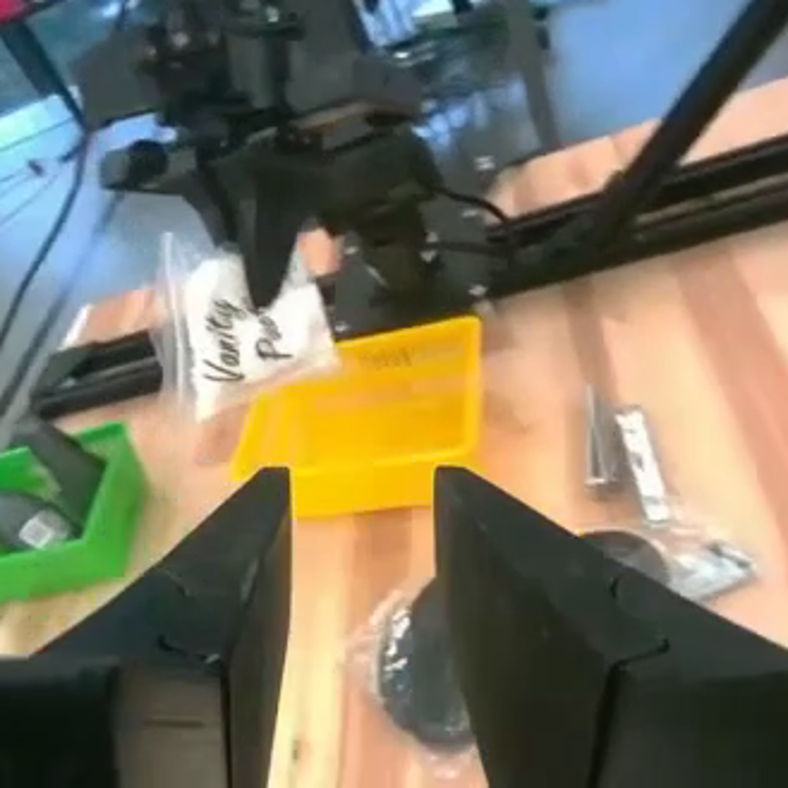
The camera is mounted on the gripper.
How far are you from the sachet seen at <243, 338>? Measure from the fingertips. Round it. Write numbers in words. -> eleven inches
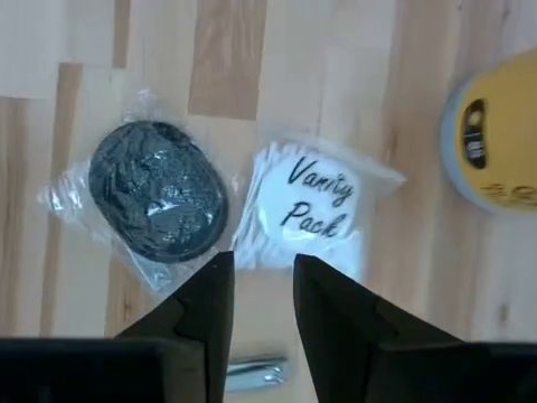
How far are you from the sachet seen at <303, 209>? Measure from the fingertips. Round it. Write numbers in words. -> five inches
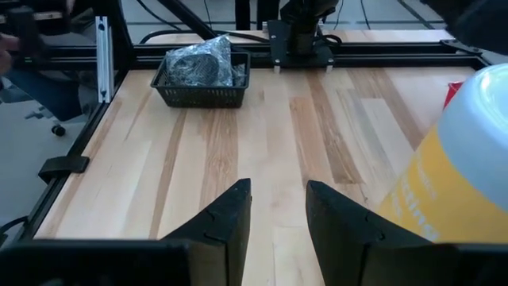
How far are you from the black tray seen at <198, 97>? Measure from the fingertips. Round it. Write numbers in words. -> fourteen inches
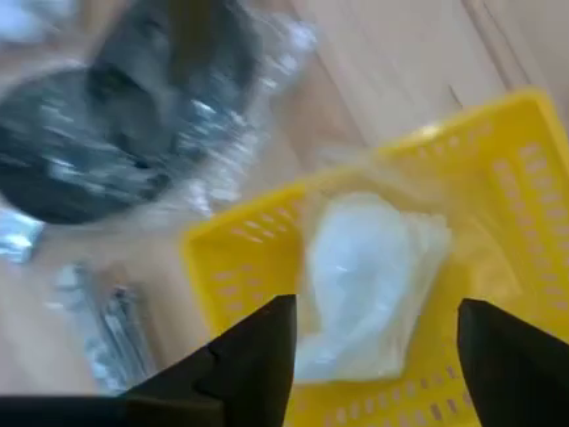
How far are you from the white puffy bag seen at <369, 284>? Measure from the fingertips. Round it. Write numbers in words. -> two inches
